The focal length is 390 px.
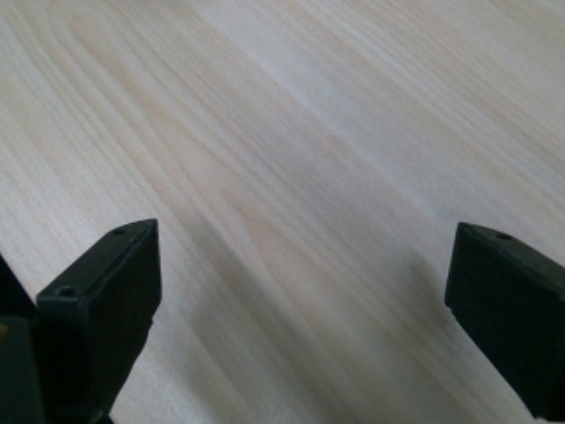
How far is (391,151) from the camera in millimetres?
122

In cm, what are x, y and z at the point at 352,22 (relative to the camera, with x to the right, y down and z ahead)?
(2.4, -6.7, 13.5)

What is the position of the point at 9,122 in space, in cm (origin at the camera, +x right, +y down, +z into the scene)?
(-9.8, -3.2, 13.3)

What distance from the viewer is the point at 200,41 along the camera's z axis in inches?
5.39

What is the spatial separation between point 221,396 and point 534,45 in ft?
0.48

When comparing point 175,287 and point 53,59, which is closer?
point 175,287

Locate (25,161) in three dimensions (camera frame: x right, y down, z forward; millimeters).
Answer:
(-89, -17, 129)

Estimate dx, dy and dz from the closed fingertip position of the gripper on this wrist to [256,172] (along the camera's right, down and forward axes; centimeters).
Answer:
(-1.2, -1.9, 1.1)

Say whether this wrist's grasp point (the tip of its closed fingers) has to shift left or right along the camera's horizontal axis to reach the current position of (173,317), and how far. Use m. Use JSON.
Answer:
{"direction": "left", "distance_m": 0.036}

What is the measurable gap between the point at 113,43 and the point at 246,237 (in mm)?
90

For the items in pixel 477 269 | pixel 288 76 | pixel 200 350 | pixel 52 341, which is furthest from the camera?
pixel 288 76

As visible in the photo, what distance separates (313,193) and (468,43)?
0.242ft

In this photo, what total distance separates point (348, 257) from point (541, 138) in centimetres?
7.0

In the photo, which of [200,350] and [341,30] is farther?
[341,30]

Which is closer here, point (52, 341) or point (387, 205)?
point (52, 341)

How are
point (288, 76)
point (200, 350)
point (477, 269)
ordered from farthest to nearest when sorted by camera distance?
point (288, 76) > point (200, 350) > point (477, 269)

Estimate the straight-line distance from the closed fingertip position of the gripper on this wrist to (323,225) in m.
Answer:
0.01

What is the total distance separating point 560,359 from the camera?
0.06 metres

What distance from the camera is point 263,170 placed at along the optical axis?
123mm

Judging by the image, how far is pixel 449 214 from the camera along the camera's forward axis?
117 mm

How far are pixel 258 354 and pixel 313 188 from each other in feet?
0.17

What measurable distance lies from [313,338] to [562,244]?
0.08 m

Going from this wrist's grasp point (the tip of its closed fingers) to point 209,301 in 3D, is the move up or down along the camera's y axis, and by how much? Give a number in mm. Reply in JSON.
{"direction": "down", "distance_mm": 20}

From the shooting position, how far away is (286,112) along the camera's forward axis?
0.13m

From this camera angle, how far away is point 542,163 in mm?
118

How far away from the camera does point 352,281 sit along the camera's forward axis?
0.371ft

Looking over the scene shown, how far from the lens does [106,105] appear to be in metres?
0.13
